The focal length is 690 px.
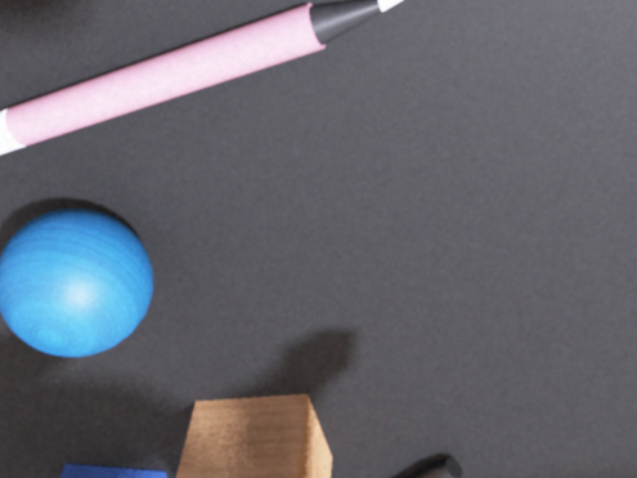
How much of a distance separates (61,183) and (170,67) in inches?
2.06

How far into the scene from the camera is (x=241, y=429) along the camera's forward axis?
220mm

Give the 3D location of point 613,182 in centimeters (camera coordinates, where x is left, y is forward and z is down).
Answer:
(-6.9, 15.9, -1.3)

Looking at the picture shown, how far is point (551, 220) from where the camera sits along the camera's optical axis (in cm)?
16.8

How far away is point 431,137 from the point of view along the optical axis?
0.510ft

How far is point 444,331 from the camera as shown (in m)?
0.199

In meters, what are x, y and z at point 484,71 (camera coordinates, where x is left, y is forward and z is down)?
(-0.035, 0.144, -0.035)

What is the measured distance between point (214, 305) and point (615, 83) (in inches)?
4.76

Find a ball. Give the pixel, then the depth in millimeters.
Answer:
[73,282], 154 millimeters

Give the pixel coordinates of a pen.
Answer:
[175, 74]

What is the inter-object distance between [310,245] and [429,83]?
2.18 inches

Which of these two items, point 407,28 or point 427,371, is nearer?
point 407,28

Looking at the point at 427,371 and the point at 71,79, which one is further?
the point at 427,371

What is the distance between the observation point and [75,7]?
0.143 metres

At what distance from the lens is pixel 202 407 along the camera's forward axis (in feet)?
0.757

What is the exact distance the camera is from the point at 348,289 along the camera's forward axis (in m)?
0.191

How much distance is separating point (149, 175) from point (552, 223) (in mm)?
100

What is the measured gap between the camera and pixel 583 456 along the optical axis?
0.236 meters
